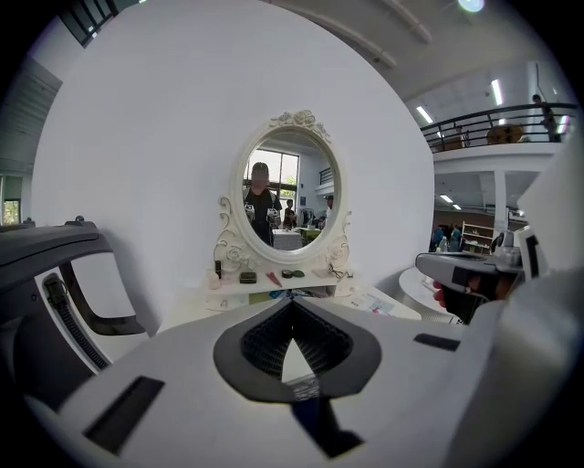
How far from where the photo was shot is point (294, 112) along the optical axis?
1.657 ft

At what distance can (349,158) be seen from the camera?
635mm

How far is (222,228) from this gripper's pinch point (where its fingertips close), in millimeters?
488

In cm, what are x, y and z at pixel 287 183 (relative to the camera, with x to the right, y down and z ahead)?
(-1.5, -21.7, 59.4)

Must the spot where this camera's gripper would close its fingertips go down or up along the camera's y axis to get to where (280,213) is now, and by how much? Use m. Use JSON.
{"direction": "up", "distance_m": 0.135}

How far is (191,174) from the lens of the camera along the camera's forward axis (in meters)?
0.436

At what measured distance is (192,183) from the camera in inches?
17.47

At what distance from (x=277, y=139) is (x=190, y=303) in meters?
0.769

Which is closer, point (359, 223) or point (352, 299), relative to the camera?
point (352, 299)

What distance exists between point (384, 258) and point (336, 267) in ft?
1.467

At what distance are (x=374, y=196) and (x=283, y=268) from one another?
2.154 ft

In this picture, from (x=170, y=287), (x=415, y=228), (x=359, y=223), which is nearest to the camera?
(x=170, y=287)

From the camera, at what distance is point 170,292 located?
0.464 meters

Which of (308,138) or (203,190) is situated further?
(308,138)

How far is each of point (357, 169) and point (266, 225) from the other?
1.824 ft

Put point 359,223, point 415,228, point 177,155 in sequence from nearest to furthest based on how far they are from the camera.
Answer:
point 177,155, point 359,223, point 415,228

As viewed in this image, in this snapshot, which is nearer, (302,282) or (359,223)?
(302,282)

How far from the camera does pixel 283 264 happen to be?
60.4 centimetres

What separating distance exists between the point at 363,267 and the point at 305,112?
0.900 meters

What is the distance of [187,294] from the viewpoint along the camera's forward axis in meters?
0.474

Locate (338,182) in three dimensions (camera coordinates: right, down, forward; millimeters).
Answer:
(233, -247, 644)

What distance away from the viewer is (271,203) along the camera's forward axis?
1.909 feet

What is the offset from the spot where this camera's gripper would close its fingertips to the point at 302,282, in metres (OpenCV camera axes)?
(0.039, 0.158, 0.440)

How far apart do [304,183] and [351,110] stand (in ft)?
1.789

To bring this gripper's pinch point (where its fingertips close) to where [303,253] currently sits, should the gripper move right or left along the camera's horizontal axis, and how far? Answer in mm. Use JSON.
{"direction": "right", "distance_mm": 49}

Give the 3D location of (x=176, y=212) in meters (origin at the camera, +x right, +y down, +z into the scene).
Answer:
(-0.443, -0.075, 0.441)

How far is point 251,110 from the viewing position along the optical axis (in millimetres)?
457
